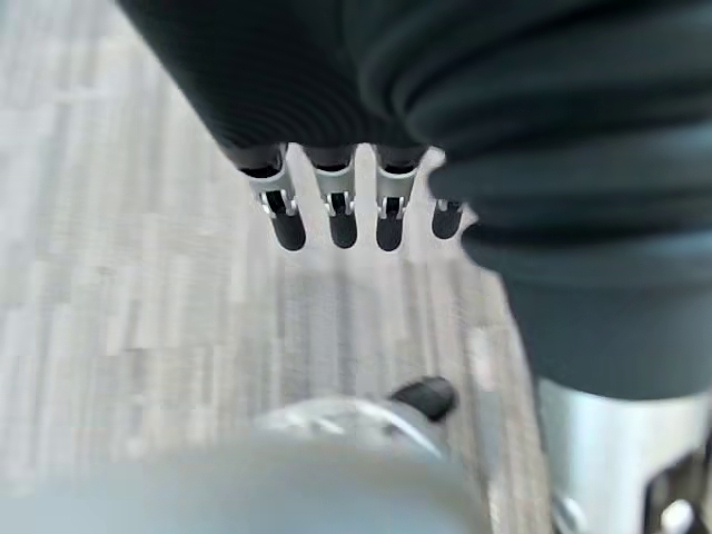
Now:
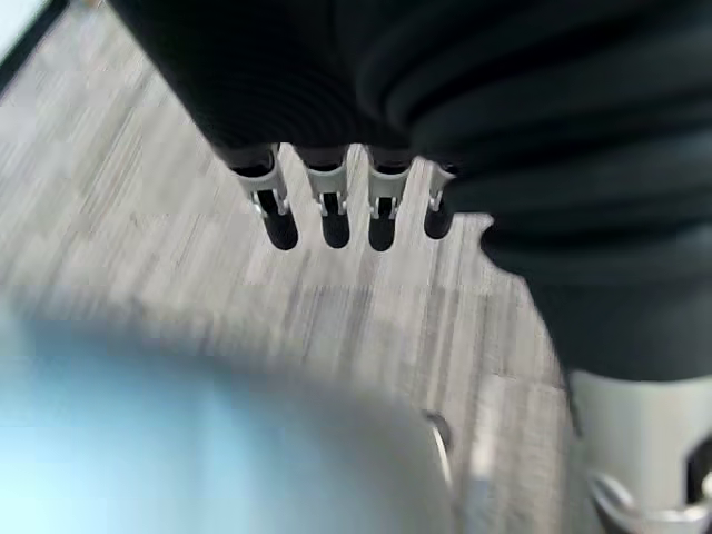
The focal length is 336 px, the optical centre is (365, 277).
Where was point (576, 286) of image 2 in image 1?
on the gripper
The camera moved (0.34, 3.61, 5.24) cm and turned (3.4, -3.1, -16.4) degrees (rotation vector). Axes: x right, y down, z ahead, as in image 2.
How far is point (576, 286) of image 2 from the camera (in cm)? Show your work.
In image 1: it moves with the camera, so can't triangulate
Depth: about 6.9 cm
